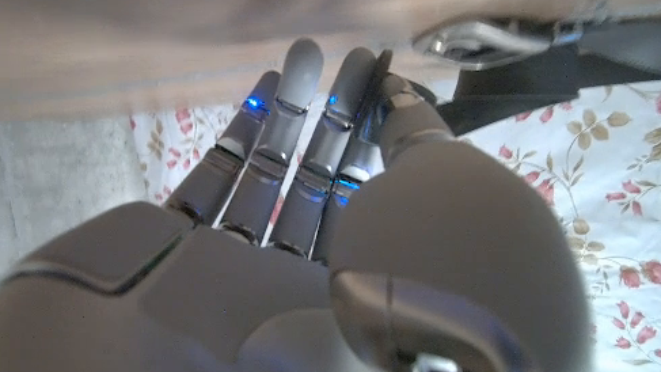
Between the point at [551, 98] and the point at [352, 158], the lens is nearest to the point at [352, 158].
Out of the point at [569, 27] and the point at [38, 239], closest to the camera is the point at [569, 27].
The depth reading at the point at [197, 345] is 5 centimetres.
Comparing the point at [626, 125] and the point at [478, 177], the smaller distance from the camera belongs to the point at [478, 177].
